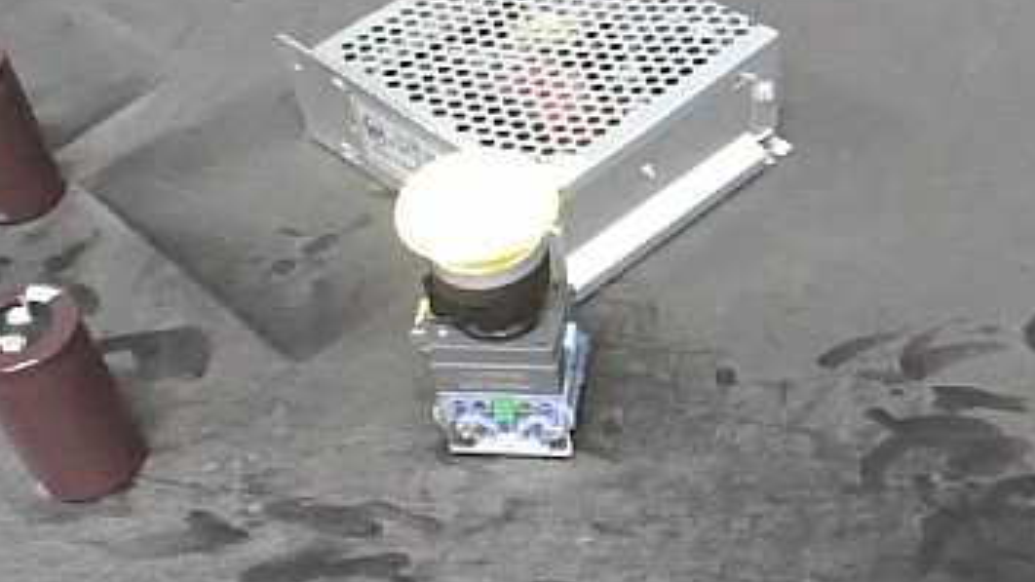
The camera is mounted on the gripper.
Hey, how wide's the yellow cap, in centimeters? 3.8
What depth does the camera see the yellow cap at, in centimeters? 33.3
